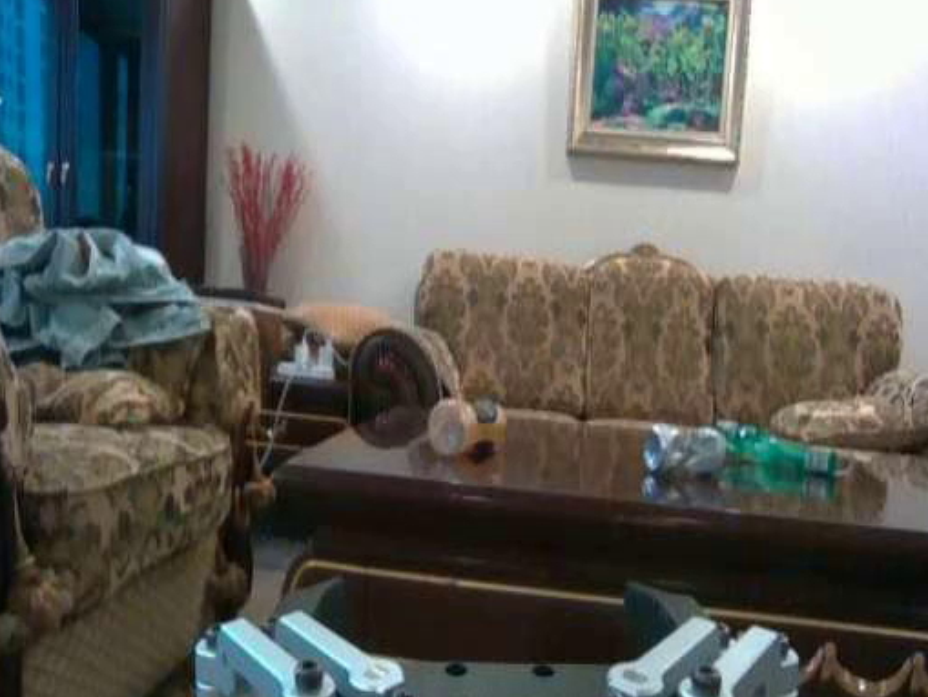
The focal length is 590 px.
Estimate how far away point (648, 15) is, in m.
2.777
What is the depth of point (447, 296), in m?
2.616
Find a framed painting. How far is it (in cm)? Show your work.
Position in the image: (660, 33)
Endpoints: (575, 56), (744, 69)
Span in the image = √((744 − 575)² + (69 − 56)²) = 169 px
Physical span ≈ 78.2 cm
Depth = focal length × physical span / span in the image = 590 × 78.2 / 169 = 273.0 cm
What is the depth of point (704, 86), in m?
2.777
